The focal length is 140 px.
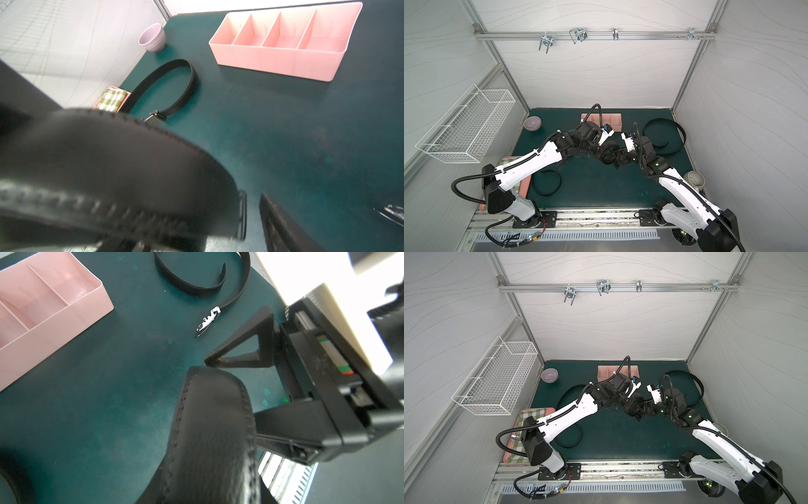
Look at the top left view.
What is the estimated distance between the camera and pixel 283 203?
23.8 cm

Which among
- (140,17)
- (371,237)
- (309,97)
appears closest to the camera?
(371,237)

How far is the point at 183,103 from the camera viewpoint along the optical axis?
424mm

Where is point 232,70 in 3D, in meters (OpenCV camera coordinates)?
(0.081, -0.146, 0.415)

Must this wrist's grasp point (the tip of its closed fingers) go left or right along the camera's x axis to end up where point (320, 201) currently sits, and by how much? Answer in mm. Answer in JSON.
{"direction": "right", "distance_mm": 180}

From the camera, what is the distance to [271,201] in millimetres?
82

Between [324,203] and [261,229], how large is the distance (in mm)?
106

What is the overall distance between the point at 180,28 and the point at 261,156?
0.64m

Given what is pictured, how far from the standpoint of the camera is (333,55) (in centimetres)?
25.8

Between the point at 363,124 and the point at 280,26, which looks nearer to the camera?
the point at 363,124

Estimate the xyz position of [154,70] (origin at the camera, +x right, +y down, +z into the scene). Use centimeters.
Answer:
(-18.5, -18.7, 53.0)

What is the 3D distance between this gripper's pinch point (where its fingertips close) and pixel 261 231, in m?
0.20

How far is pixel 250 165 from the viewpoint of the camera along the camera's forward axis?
0.933 feet

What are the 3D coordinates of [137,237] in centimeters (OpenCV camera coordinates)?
(-2.1, 3.3, 4.5)

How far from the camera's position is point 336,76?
293 millimetres

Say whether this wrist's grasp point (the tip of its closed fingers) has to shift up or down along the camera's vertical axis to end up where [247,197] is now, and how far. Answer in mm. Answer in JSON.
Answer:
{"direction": "down", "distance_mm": 77}

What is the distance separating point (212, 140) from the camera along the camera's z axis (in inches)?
13.48

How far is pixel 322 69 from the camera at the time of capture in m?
0.28

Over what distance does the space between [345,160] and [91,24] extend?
82.7 cm

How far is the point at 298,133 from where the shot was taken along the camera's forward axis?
0.28 meters

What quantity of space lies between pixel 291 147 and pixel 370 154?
0.347 feet

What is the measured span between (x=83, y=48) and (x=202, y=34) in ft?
1.50

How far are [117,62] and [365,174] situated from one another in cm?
82.4

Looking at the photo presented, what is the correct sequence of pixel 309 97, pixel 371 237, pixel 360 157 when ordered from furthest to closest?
pixel 309 97, pixel 360 157, pixel 371 237

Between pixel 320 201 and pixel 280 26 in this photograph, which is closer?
pixel 320 201

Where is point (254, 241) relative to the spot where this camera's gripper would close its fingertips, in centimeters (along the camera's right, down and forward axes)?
(8.1, 12.9, 13.7)

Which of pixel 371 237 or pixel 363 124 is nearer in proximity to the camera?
pixel 371 237
